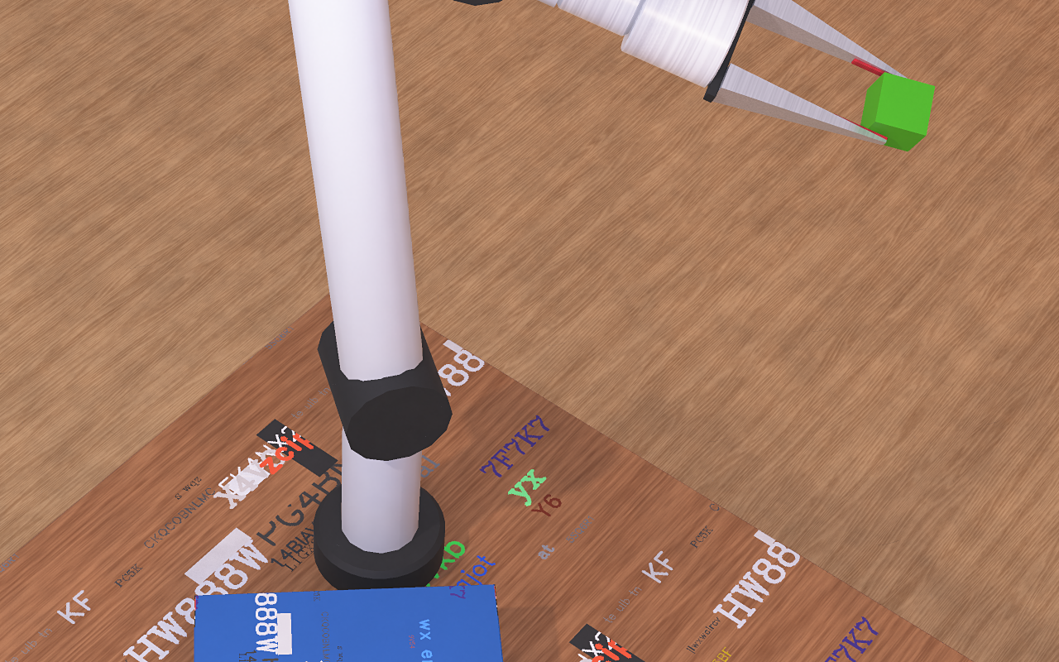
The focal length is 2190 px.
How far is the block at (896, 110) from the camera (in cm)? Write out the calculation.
Real size ≈ 4.5 cm
Edge pixels: (888, 145), (905, 78)
Apparent size = √((905 − 888)² + (145 − 78)²) = 69 px
Depth = focal length × real size ÷ apparent size = 2190 × 4.5 ÷ 69 = 142.8 cm
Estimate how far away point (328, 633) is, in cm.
146.6
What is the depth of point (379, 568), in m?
1.55
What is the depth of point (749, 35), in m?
3.09
